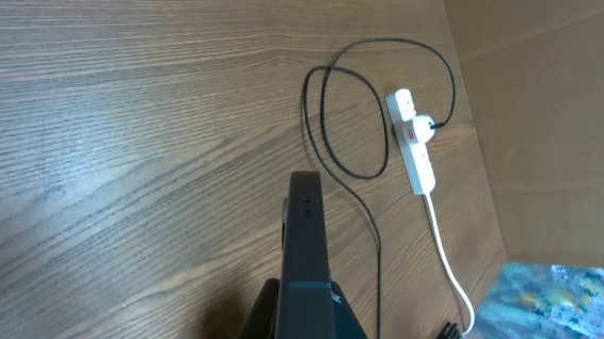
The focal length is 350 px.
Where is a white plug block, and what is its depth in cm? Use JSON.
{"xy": [414, 131], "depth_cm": 62.9}
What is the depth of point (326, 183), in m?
0.527
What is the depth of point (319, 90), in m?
0.540
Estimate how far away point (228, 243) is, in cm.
40.3
